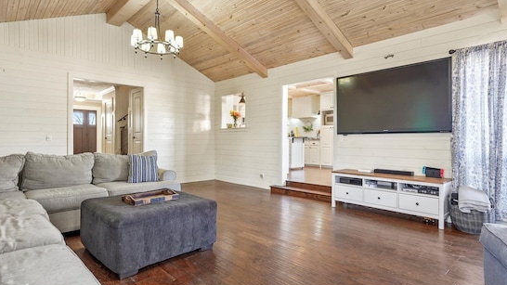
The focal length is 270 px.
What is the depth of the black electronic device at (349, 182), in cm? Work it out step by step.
Edge pixels: (338, 179), (362, 182)
Physical span: about 39.9 cm
Apparent span = sqrt((362 - 338)^2 + (182 - 179)^2) = 24 px
Distance = focal length * physical span / apparent span = 270 * 39.9 / 24 = 448.9 cm
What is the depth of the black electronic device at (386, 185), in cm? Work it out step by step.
Edge pixels: (376, 184), (396, 186)
Physical span: about 29.3 cm
Apparent span = sqrt((396 - 376)^2 + (186 - 184)^2) = 20 px
Distance = focal length * physical span / apparent span = 270 * 29.3 / 20 = 395.6 cm
